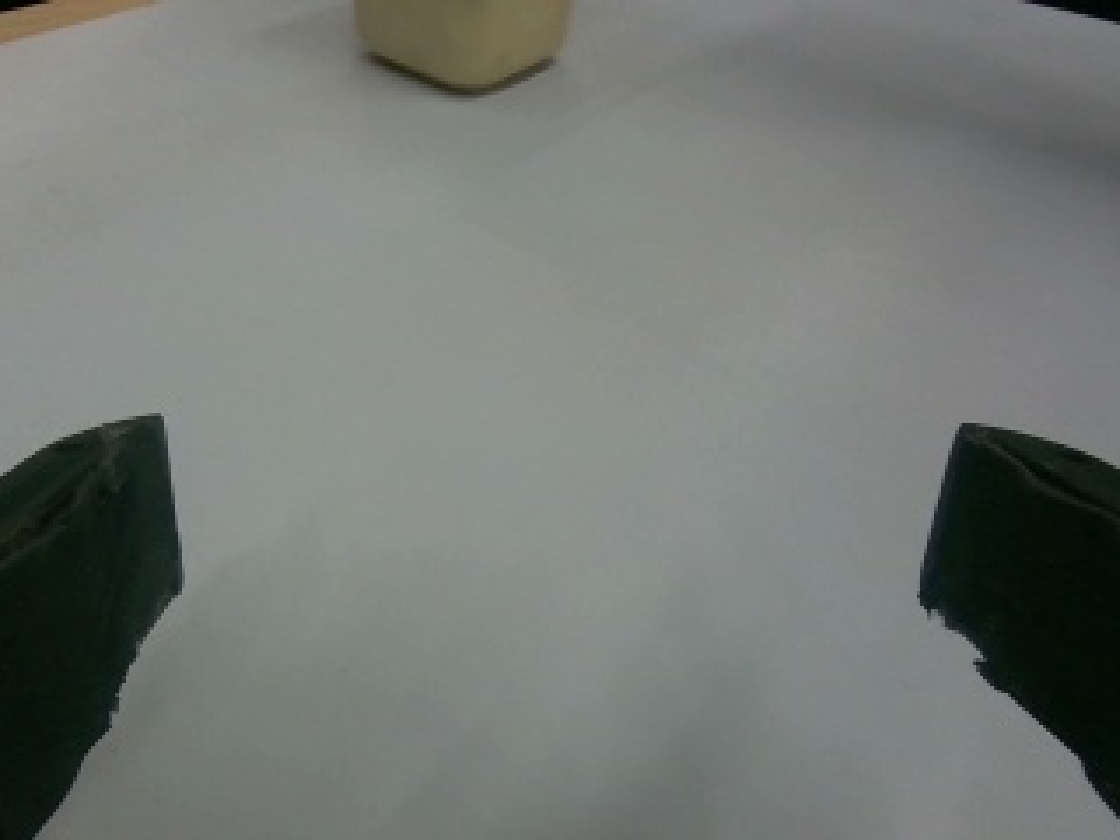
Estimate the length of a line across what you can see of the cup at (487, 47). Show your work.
True span ≈ 9.1 cm
Edge pixels: (365, 47), (561, 47)
Apparent span = 561 − 365 = 196 px
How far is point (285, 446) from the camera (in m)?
0.191
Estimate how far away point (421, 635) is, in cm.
15.8
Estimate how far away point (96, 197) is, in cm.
26.6
